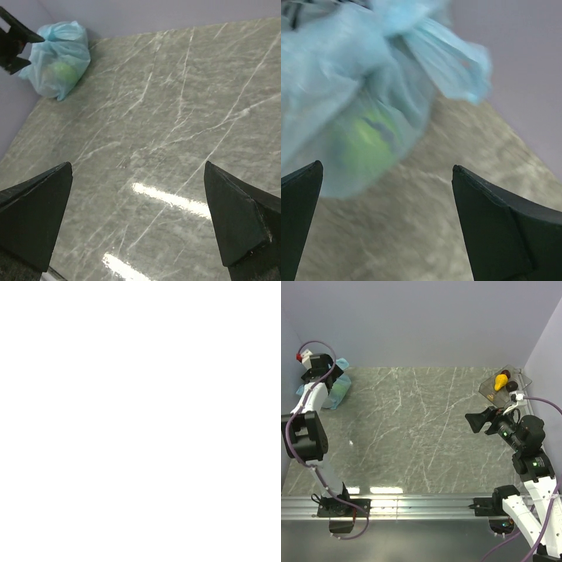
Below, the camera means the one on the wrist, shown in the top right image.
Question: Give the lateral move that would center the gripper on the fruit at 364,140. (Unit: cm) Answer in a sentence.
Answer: Relative to the jaws, the side-to-side position of the fruit at 364,140 is 2.6 centimeters left.

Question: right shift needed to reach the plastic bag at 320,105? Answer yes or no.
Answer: No

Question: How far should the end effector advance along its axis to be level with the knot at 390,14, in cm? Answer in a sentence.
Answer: The knot at 390,14 lies ahead of the gripper tips, along the gripper axis, by 10.8 centimeters.

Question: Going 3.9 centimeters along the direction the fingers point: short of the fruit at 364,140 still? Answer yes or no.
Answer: Yes

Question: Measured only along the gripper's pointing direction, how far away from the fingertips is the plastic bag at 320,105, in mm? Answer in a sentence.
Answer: The axial distance from the jaws to the plastic bag at 320,105 is 54 millimeters.

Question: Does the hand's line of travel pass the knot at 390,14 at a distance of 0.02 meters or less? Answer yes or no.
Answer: No

